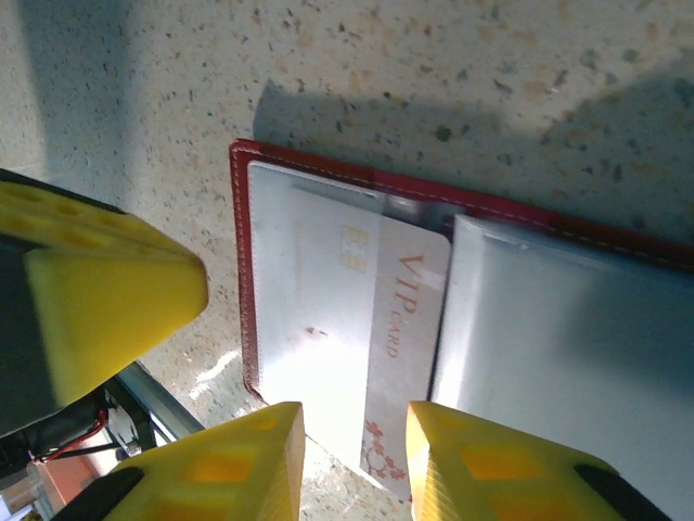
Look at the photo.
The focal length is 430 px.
Question: Please tell me the depth of the surface at (53, 188) as seen from the camera. Reply in plain English.
Answer: Estimated at 12.0 centimeters.

Question: For the log: distance between the surface at (641, 56) and the surface at (53, 188)? Reply in plain English.
Answer: I'd say 14.2 centimeters.

Question: What's the z-distance of the surface at (298, 457) from the camera? Reply in plain English.
Answer: 8.7 centimeters or so.

Question: For this image, determine the depth of the surface at (641, 56). Reply in plain English.
Answer: The depth is 6.7 centimeters.

Question: Could you estimate how far the surface at (285, 397) is from the camera? Reply in plain English.
Answer: About 16.1 centimeters.

Question: The surface at (652, 35) is less than 4.8 centimeters from camera, true? True or false?
Answer: false

